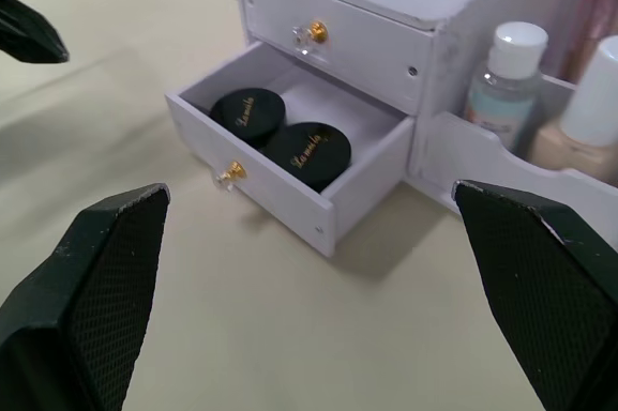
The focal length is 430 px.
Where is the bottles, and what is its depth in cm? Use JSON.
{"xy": [505, 74], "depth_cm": 21.2}
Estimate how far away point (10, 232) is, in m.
0.292
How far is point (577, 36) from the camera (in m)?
0.270
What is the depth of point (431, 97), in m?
0.236
